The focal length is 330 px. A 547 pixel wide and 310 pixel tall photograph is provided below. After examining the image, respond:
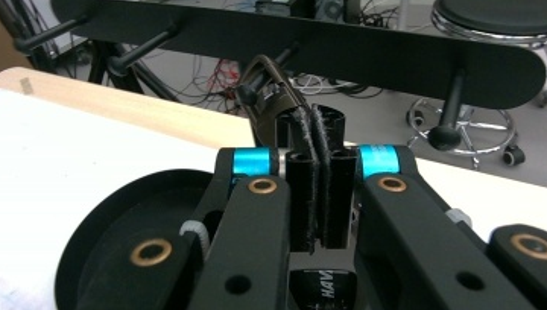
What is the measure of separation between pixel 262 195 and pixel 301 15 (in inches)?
61.78

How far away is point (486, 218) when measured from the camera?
0.286 m

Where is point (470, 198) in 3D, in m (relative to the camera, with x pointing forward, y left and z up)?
(0.302, -0.183, -0.040)

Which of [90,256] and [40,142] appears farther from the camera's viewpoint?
[40,142]

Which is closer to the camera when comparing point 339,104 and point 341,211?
point 341,211

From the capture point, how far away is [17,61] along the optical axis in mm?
1668

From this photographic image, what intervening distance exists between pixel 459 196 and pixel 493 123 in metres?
0.978

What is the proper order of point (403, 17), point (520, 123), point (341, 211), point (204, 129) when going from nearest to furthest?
point (341, 211)
point (204, 129)
point (520, 123)
point (403, 17)

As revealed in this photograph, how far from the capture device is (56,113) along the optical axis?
45.4 centimetres

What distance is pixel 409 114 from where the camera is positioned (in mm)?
1164

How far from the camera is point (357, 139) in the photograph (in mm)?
1214

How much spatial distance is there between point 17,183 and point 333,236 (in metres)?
0.404

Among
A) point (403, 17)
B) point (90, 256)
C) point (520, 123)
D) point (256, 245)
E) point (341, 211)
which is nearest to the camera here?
point (256, 245)

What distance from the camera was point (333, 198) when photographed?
93 mm

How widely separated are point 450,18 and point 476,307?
0.903 meters

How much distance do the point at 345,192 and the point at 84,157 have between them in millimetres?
377

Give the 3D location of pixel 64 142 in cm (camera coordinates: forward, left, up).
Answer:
(40.9, 25.6, 1.6)

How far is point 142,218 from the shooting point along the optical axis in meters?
0.309

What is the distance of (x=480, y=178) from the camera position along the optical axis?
0.320 metres

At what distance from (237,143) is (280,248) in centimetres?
33.1

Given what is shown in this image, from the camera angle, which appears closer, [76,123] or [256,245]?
[256,245]

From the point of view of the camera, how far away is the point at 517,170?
99.5 centimetres

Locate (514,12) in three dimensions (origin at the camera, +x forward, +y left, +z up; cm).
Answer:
(73.5, -55.0, 32.4)
